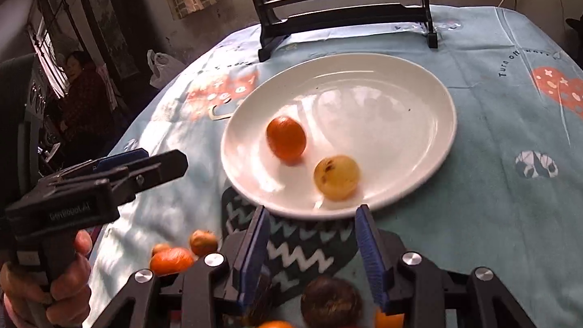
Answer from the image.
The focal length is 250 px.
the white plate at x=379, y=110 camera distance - 0.29 m
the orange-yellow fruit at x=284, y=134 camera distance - 0.24 m
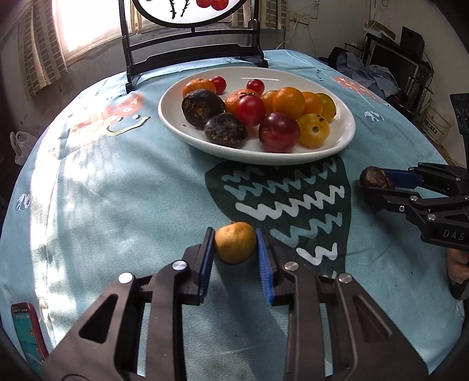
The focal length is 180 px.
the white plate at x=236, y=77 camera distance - 0.28 m
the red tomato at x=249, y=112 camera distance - 0.16 m
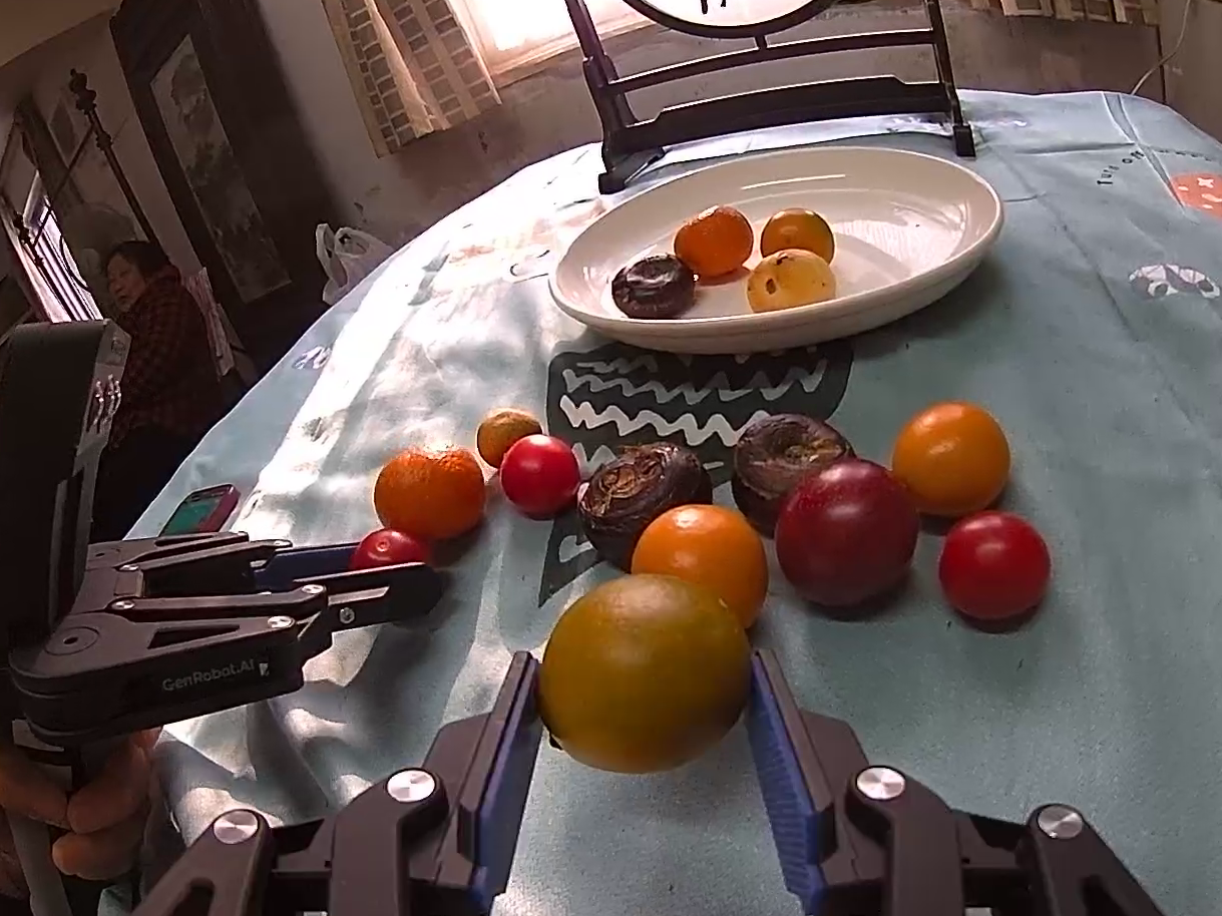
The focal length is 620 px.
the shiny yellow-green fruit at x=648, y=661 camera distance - 0.10 m
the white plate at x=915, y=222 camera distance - 0.31 m
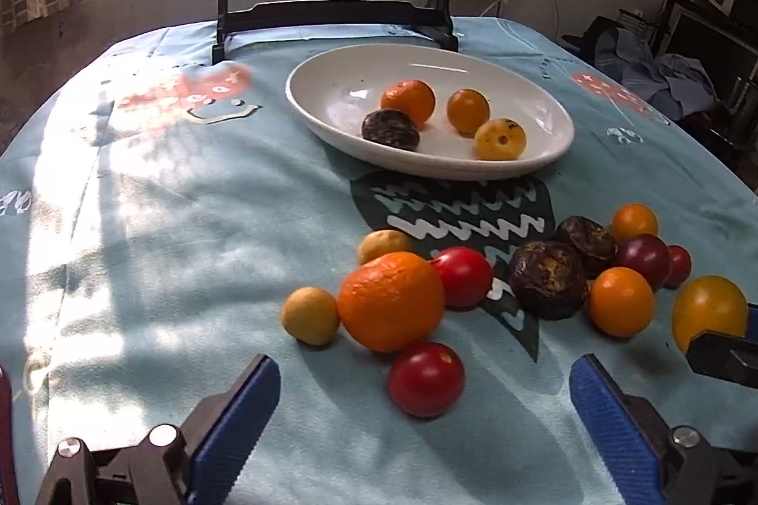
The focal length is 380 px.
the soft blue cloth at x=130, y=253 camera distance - 0.18 m
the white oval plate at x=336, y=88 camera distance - 0.34 m
